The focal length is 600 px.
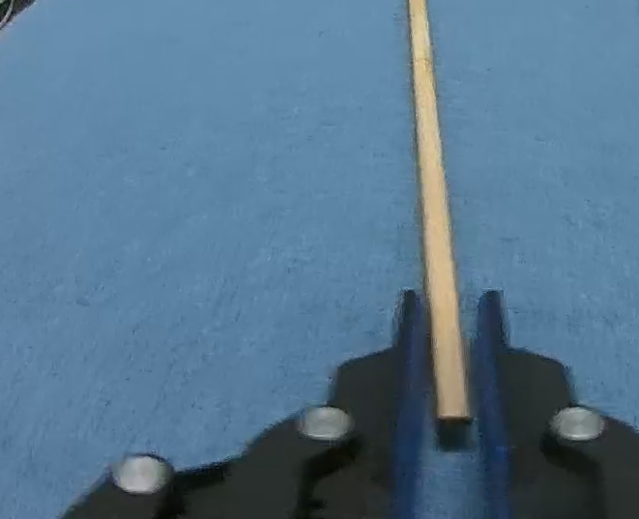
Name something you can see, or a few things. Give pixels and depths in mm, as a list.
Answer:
- plain pale wooden chopstick (429,154): 156 mm
- blue cloth-covered tabletop (108,212): 161 mm

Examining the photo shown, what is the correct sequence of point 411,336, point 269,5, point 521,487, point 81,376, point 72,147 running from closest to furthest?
point 521,487
point 411,336
point 81,376
point 72,147
point 269,5

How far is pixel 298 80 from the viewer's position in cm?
18.9

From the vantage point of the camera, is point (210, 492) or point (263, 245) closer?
point (210, 492)

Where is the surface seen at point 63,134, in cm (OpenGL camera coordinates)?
(-8.8, 3.8, -18.4)

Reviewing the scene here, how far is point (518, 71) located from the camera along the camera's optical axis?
0.600 feet

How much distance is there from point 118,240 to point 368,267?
0.067m

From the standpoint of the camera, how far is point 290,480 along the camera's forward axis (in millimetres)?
74

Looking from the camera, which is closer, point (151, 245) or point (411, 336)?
point (411, 336)

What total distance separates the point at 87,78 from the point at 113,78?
0.038 ft

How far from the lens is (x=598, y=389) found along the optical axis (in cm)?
11.5

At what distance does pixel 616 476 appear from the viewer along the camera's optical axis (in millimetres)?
66

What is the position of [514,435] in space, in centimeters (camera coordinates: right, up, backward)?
(2.8, -2.7, -8.3)

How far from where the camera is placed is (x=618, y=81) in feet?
0.579

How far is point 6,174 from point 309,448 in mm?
148

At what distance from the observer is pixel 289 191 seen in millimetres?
159

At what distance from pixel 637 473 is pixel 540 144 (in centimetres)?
11.6

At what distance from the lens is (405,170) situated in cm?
15.9
